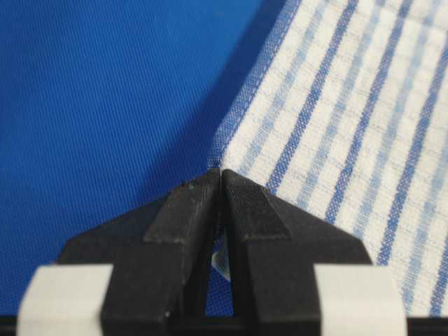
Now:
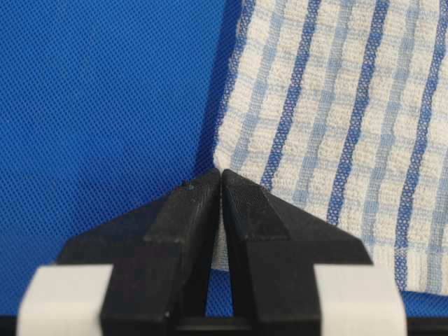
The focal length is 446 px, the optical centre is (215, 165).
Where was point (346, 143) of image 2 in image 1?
out of view
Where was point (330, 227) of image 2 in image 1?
on the gripper
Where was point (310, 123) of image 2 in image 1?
out of view
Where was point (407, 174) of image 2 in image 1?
out of view
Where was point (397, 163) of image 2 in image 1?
out of view
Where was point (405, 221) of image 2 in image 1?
out of view
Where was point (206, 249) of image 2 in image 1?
on the gripper
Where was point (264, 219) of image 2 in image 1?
on the gripper
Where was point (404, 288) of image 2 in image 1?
out of view
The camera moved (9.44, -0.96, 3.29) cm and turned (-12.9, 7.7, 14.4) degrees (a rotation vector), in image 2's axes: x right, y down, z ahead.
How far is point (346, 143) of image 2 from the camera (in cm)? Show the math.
Match in image 1: out of view, so can't triangulate
Depth by eye ~ 17.8 cm
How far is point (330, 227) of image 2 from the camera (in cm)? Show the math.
Match in image 1: it moves with the camera, so can't triangulate
Depth by eye ~ 9.6 cm
